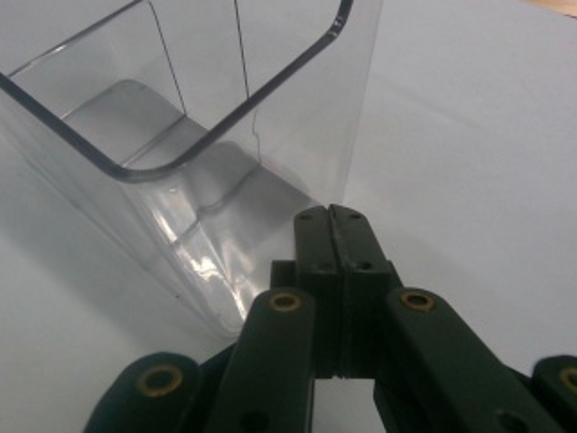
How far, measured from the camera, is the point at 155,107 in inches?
6.93

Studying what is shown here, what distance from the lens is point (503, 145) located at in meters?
0.162

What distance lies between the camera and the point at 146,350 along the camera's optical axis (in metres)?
0.122

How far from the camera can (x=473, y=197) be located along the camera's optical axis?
149 mm

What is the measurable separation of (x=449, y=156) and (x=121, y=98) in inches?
5.77

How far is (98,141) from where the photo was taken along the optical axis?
0.166 m

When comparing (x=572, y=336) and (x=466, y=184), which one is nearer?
(x=572, y=336)

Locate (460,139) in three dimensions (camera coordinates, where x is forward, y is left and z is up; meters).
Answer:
(0.164, -0.073, 0.032)

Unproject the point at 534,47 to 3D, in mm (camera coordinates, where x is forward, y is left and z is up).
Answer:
(194, -123, 84)

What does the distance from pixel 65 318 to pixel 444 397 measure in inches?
4.80

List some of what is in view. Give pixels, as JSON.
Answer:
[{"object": "clear divided organizer", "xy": [183, 147]}]

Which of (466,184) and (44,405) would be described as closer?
(44,405)

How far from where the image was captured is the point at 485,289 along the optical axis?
131 mm

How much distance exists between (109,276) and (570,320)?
154mm

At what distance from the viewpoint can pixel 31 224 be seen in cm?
14.7

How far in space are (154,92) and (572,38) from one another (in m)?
0.210

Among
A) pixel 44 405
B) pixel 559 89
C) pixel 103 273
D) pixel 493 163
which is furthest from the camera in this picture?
pixel 559 89

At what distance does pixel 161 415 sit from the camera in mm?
49
